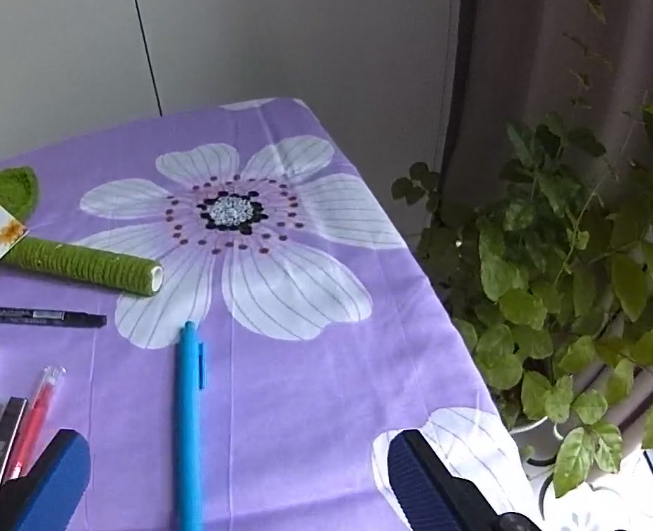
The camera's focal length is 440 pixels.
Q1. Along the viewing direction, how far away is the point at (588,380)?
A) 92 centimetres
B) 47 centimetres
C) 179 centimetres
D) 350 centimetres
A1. B

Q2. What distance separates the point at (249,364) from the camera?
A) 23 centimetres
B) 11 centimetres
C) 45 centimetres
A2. A

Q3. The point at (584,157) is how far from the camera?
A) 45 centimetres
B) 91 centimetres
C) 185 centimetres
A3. A

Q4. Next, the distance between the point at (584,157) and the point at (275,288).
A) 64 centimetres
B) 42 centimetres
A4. B

